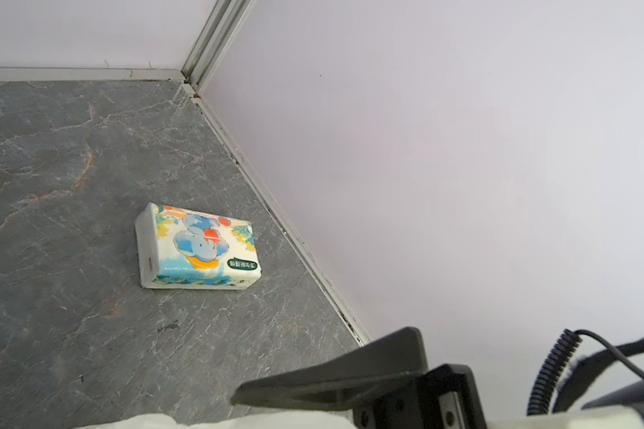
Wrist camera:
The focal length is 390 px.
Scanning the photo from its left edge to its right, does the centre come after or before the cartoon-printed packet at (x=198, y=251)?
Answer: after
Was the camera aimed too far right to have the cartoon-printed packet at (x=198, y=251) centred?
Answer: yes
